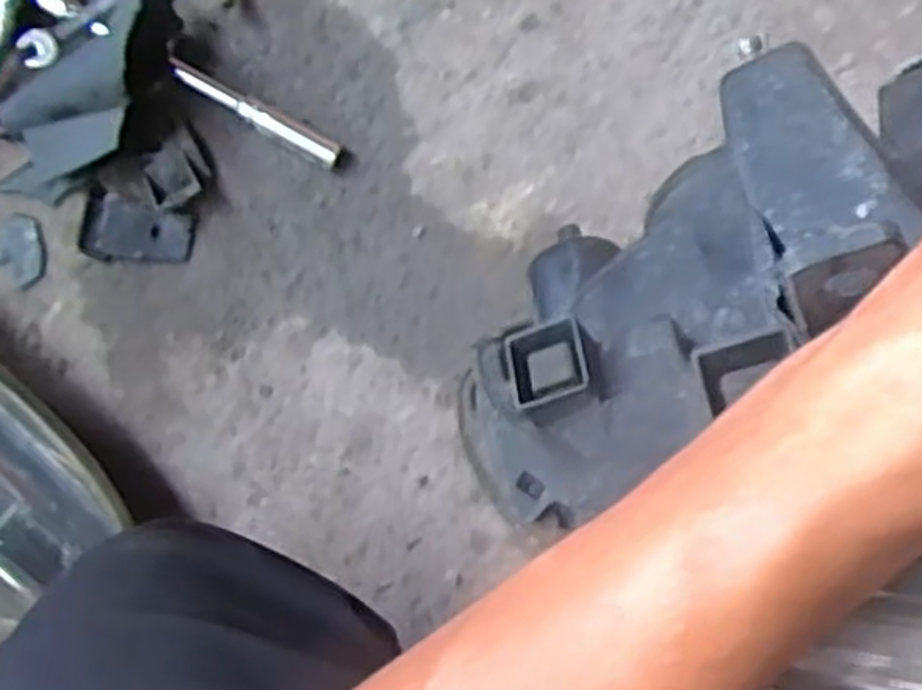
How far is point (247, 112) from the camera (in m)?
0.562
